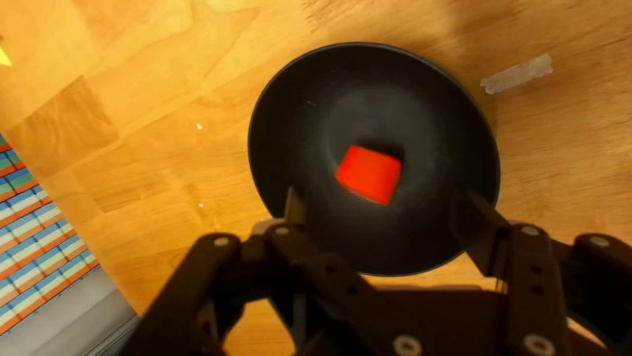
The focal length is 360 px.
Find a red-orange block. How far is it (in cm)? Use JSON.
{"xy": [370, 174], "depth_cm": 25.3}
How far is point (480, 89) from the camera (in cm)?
25.1
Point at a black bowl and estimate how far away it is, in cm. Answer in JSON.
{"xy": [420, 113], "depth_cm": 27.3}
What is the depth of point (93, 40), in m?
0.364
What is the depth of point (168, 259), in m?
0.494
